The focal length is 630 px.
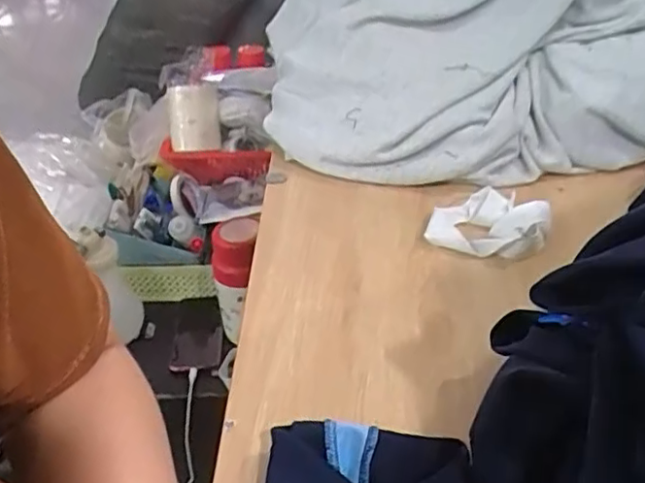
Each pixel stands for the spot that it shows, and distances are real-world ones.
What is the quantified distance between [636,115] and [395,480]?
1.756 ft

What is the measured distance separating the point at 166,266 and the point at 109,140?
0.909 meters

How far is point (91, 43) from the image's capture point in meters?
2.218

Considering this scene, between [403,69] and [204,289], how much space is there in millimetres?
579

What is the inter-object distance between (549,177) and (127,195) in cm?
72.2

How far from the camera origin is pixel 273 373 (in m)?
0.502

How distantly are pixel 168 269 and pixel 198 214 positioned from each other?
13.1cm

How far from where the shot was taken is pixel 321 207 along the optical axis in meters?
0.680

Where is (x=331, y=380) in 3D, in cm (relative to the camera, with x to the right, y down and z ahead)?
(0.7, 10.9, 49.0)

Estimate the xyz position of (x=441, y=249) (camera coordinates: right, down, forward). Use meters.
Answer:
(0.116, 0.008, 0.610)

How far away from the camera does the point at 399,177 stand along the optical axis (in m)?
0.716

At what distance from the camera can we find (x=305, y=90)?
2.674 ft

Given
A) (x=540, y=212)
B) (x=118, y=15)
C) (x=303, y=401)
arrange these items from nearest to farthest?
1. (x=303, y=401)
2. (x=540, y=212)
3. (x=118, y=15)

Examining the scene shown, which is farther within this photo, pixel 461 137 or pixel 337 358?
pixel 461 137

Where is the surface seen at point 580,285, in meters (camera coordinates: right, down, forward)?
(0.130, 0.022, 0.315)

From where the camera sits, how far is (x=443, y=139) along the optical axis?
0.680 metres

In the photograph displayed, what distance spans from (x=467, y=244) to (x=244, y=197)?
0.602 metres

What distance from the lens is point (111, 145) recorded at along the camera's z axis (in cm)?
185.4

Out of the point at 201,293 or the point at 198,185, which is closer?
the point at 201,293

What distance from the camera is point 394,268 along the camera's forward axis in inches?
23.45

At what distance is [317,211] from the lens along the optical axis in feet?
2.207

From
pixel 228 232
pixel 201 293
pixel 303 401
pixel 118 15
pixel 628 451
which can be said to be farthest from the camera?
pixel 118 15

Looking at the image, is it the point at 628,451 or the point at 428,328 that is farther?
the point at 428,328
